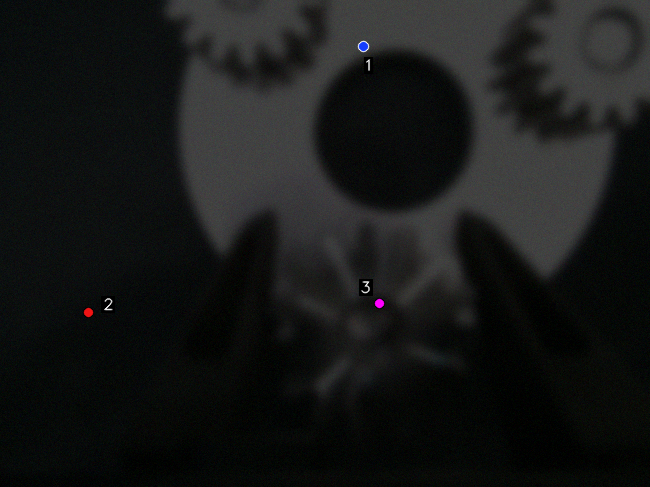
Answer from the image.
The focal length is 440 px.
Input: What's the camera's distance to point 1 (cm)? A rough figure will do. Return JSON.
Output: {"answer_cm": 13}
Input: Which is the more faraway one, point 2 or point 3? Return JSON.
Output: {"answer": "point 2"}
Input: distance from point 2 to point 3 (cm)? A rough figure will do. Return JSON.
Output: {"answer_cm": 11}
